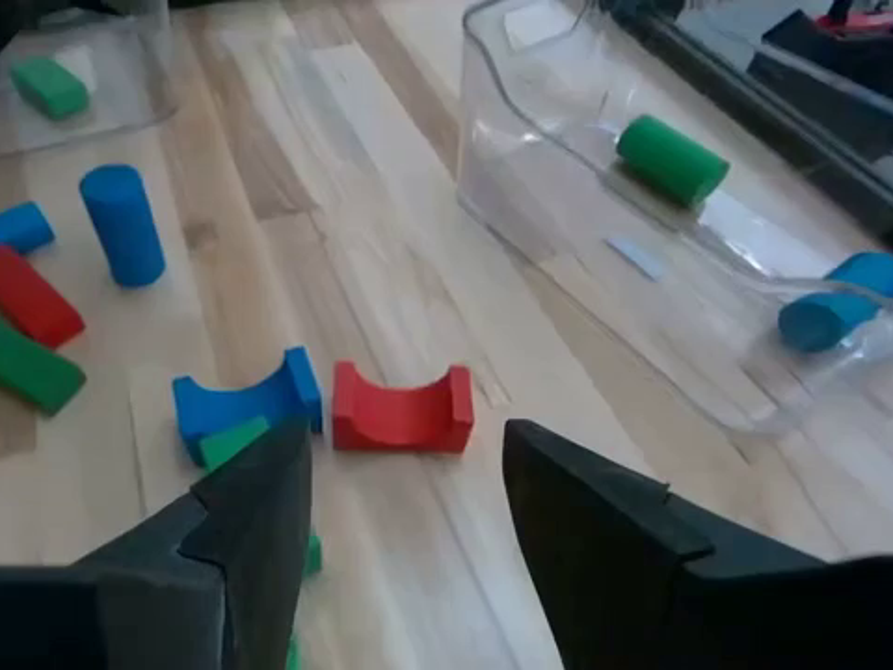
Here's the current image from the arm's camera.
Fingertips: closer than 70cm to the trays at (644, 222)? Yes or no?
yes
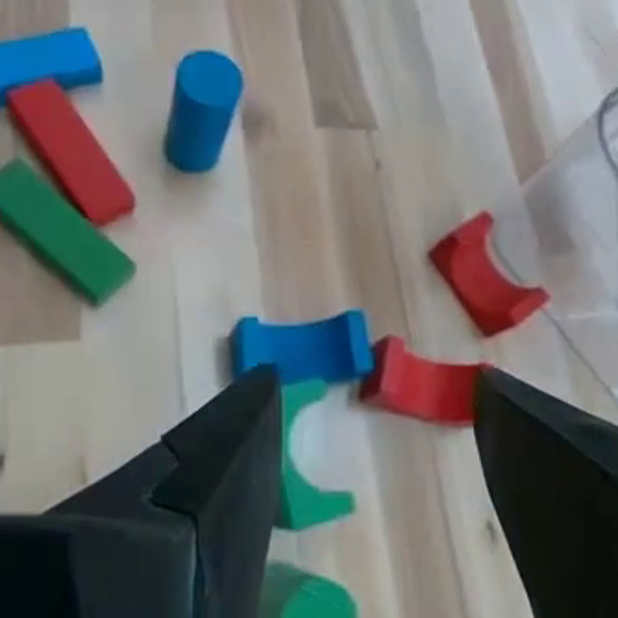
Fingertips: closer than 47cm to the red arched block at (424, 382)? Yes or no?
yes
